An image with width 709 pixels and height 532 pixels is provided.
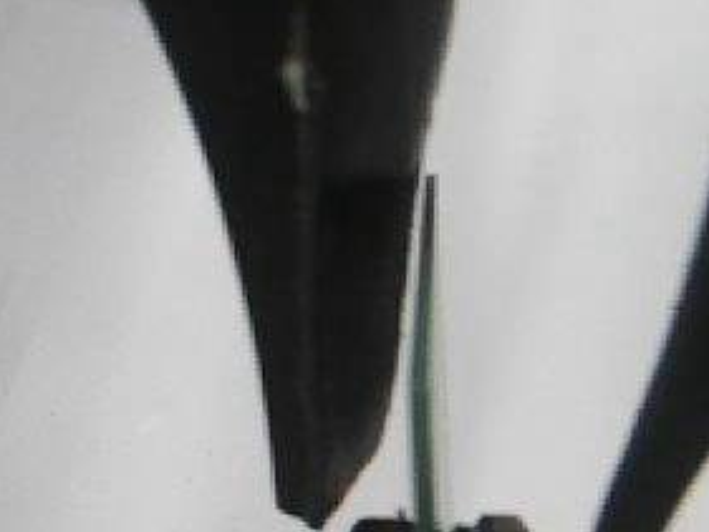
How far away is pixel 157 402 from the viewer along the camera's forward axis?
1.066 ft

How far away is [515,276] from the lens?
33.7 cm

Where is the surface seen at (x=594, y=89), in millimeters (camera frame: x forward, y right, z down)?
(370, 72, -53)

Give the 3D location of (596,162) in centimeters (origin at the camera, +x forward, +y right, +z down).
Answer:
(35.5, 7.0, -3.0)

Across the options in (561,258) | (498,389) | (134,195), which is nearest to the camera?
(498,389)

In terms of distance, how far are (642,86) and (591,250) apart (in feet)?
0.202

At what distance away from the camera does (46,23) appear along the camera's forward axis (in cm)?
40.1

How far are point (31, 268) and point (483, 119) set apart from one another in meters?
0.136

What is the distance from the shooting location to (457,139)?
364 millimetres

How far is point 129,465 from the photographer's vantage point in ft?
1.036

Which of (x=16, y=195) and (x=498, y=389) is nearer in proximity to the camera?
(x=498, y=389)

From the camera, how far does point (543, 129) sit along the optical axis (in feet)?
1.193

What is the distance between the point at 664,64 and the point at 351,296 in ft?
0.885

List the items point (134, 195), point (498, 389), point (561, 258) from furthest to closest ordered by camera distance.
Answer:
point (134, 195) → point (561, 258) → point (498, 389)

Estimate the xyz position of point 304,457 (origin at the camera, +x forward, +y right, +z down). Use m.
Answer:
(0.133, -0.005, 0.021)

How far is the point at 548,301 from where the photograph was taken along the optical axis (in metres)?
0.332

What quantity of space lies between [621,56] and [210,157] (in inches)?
11.06

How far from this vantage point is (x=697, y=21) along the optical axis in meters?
0.382

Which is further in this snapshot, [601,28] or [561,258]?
[601,28]

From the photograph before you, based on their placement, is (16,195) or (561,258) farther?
(16,195)

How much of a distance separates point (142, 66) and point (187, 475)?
13.9 centimetres

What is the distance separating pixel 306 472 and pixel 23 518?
0.196 meters

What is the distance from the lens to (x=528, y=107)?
36.9cm
